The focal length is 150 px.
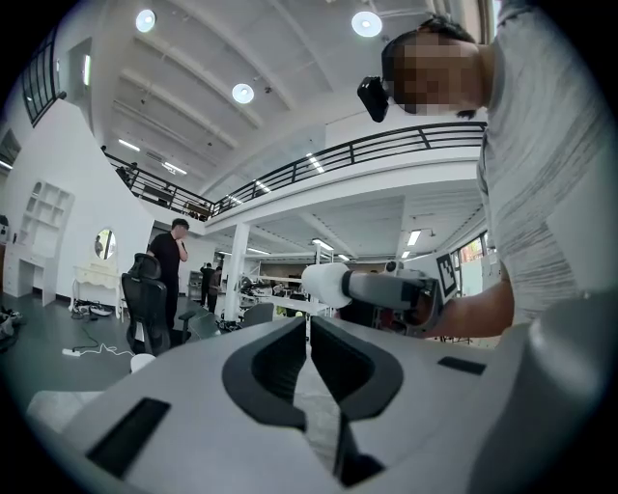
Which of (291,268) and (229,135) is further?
(291,268)

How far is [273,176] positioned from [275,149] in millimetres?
1159

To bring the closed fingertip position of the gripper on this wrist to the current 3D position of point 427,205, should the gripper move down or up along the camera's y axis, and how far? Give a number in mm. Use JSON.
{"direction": "up", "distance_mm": 724}

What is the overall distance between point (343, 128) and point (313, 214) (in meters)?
2.10

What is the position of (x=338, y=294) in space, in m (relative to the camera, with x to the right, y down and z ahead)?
(0.030, 0.050, 0.140)

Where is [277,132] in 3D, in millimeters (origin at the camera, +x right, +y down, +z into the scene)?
(-937, -3440, 3770)

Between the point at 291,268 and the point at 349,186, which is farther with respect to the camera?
the point at 291,268

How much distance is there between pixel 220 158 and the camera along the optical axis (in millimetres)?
5249

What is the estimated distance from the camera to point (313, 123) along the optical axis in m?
3.17

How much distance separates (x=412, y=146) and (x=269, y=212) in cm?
291.3

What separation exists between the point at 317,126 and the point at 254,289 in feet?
14.15

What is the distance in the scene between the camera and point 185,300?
157.57 inches

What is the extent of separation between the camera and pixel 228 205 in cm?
445.2

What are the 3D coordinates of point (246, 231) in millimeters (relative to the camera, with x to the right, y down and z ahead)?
(-1504, -335, 3400)

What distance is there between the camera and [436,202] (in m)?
1.89

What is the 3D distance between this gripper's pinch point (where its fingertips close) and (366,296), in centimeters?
5.0

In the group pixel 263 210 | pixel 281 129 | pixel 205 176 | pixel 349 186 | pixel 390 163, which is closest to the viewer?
pixel 390 163

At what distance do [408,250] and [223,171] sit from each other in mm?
7607

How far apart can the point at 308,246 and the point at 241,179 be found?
4.27 metres

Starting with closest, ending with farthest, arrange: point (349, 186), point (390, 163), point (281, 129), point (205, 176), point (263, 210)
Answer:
point (390, 163)
point (349, 186)
point (263, 210)
point (281, 129)
point (205, 176)

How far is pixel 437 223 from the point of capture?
2.52m

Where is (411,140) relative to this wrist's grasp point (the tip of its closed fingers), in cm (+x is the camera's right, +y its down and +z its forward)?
(175.1, -183.2, 173.8)

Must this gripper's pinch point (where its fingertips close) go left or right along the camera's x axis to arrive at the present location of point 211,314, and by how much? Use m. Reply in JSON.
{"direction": "left", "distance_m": 2.648}

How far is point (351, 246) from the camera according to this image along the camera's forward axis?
17.094 ft

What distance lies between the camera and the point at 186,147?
14.020 feet

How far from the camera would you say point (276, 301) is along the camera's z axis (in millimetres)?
2510

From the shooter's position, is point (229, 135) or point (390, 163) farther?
point (229, 135)
